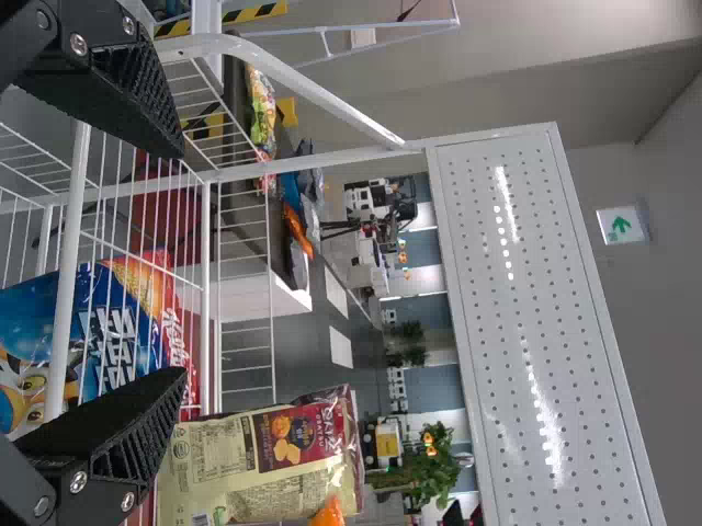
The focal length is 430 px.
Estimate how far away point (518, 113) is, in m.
2.17
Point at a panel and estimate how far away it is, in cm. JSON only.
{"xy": [466, 251], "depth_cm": 57.6}
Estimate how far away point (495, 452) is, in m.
0.51
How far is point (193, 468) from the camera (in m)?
0.44
